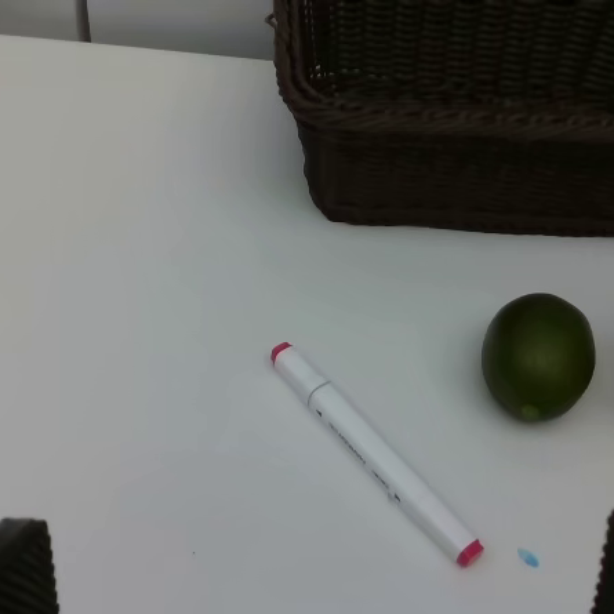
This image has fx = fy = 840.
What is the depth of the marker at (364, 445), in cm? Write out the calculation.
Actual size ~ 15.8 cm
Edge pixels: (274, 349), (473, 561)
Size in pixels = sqrt((473 - 274)**2 + (561 - 349)**2) = 291 px
Depth = focal length * actual size / size in pixels = 840 * 15.8 / 291 = 45.6 cm
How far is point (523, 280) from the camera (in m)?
0.555
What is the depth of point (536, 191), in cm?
52.5
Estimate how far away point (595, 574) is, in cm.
42.6
